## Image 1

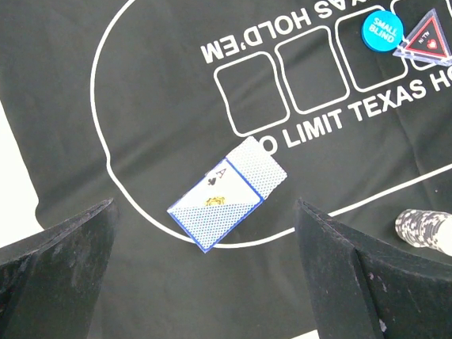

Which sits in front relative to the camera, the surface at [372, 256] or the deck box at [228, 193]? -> surface at [372, 256]
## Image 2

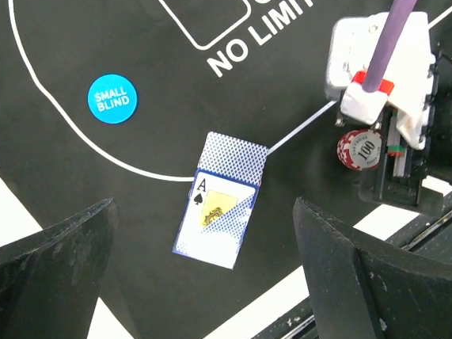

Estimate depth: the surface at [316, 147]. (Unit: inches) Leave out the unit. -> 13.2
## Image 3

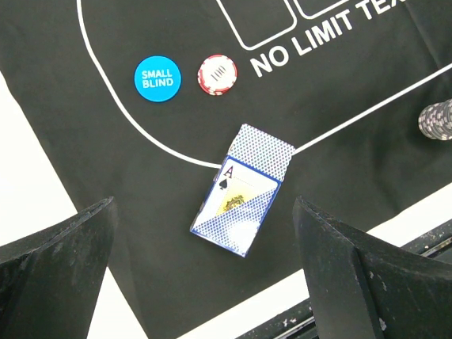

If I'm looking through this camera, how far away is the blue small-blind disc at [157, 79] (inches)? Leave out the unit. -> 13.4
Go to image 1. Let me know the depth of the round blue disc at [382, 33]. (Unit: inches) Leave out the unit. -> 15.0
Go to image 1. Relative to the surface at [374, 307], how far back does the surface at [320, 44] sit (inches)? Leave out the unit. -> 11.8
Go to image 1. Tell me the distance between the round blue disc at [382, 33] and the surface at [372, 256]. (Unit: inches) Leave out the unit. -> 15.2
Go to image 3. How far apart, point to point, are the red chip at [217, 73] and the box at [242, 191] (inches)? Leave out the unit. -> 5.1
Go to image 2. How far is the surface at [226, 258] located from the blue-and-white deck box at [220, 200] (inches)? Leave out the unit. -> 2.4
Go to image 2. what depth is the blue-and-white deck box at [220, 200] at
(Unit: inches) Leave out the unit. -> 12.3
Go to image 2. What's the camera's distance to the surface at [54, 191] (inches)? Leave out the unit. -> 12.7
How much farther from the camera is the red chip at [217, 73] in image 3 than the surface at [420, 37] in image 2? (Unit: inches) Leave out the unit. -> 7.4
